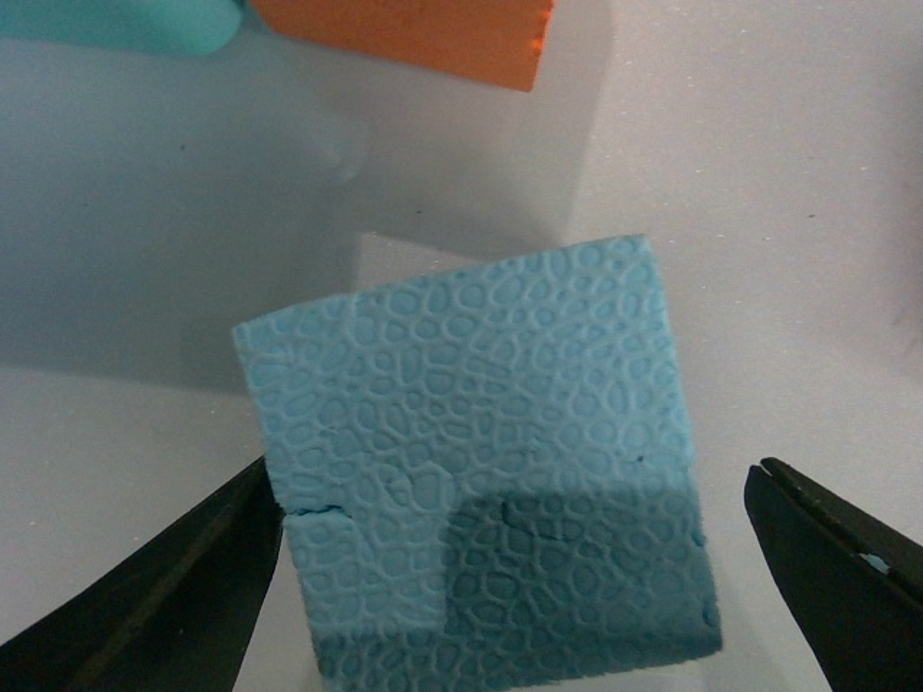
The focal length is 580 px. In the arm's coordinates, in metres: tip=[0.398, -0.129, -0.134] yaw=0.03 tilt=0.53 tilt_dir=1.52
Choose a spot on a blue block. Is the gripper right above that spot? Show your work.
Blue block: at (469, 463)
Spot straight below the gripper: (511, 475)
Error right in the image ≈ -0.009 m
Error up in the image ≈ 0.006 m
Image right, in the arm's axes = (cos(yaw), sin(yaw)) = (cos(0.03), sin(0.03)) = (1.000, 0.030)
Image up, in the arm's axes = (-sin(yaw), cos(yaw)) = (-0.030, 1.000)
Move = error right × image right + error up × image up = -0.009 × (1.000, 0.030) + 0.006 × (-0.030, 1.000) = (-0.009, 0.006) m
Goal = tip + move = (0.398, -0.129) + (-0.009, 0.006) = (0.389, -0.123) m
Length of the move = √((-0.009)² + 0.006²) = 0.011 m
Lined up (within 0.02 m)? 0.011 < 0.02, so yes
